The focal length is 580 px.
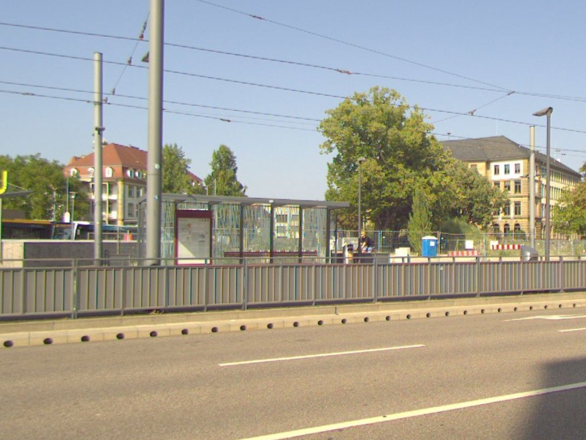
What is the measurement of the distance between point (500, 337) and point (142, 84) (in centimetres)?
734

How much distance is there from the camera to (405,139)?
229 ft

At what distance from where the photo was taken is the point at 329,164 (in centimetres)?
7524

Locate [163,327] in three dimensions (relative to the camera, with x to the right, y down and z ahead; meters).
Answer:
(-2.10, 1.71, 9.97)

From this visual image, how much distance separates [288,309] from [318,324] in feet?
3.23

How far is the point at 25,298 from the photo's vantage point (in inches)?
386

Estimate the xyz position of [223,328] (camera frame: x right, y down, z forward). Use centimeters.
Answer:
(-116, 180, 1024)

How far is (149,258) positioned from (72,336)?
1817 mm

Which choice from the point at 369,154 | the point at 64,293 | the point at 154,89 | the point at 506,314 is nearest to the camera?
the point at 64,293

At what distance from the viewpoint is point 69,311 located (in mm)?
10020

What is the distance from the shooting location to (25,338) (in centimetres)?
920

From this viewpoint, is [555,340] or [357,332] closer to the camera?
[555,340]

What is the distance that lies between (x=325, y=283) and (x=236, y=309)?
6.40 ft

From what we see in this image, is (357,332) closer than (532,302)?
Yes

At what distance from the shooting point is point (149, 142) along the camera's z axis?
1062 centimetres

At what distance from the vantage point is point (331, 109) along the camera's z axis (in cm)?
7644

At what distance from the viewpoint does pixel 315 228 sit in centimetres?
2351

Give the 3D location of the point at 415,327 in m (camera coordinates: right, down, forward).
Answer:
(2.15, 1.81, 9.85)

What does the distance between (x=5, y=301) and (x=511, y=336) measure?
791cm

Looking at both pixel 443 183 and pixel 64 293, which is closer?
pixel 64 293

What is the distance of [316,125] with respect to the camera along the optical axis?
242 feet

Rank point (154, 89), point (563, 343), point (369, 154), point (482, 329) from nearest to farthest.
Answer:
point (563, 343), point (482, 329), point (154, 89), point (369, 154)

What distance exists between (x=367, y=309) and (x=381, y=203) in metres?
62.3
